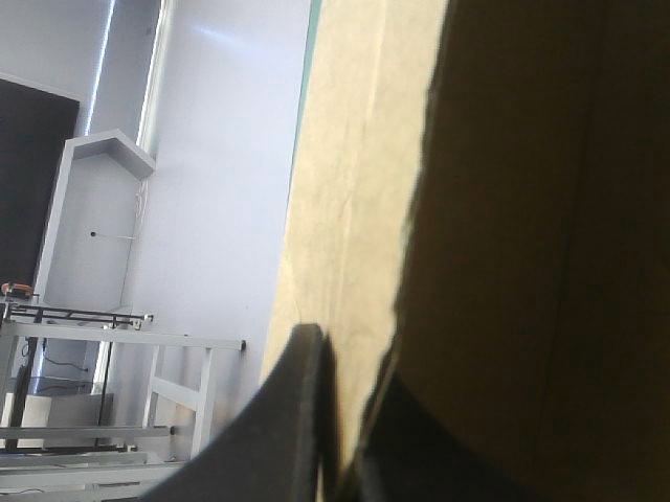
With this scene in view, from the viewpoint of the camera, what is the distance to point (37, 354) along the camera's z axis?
270.1cm

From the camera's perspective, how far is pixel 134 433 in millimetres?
2156

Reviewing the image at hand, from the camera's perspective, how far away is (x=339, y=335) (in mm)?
94

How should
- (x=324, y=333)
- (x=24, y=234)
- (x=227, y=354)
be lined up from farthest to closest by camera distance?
(x=24, y=234)
(x=227, y=354)
(x=324, y=333)

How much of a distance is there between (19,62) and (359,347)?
3.42 m

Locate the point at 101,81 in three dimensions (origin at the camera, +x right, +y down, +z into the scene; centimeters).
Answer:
(-137.0, -86.3, 311.7)

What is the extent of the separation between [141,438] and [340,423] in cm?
236.9

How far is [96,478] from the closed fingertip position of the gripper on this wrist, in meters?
1.91

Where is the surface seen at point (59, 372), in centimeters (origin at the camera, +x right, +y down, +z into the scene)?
(-143.1, 78.1, 275.8)

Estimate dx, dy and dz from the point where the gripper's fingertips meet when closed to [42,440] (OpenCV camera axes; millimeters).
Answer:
(-1170, 845, 2000)

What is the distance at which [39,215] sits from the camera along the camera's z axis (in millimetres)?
2811

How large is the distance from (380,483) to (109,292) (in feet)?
10.32

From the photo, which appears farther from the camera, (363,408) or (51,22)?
(51,22)

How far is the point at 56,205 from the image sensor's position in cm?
281.8

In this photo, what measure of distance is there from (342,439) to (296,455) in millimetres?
15

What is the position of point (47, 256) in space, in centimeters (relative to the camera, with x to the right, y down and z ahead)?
(-150.3, 16.8, 277.6)

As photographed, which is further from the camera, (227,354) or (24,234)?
(24,234)

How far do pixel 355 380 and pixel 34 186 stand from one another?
3.18m

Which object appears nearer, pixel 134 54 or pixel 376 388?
pixel 376 388

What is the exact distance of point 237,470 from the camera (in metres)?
0.07

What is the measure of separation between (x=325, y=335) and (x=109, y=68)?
3.47m

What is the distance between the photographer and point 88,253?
2.90 meters

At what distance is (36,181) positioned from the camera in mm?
2828

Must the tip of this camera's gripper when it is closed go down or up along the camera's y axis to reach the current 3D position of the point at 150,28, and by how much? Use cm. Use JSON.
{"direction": "up", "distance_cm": 127.9}

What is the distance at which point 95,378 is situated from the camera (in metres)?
2.84

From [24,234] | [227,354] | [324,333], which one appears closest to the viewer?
[324,333]

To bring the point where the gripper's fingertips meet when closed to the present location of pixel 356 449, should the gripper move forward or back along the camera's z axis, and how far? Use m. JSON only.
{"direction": "back", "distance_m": 0.049}
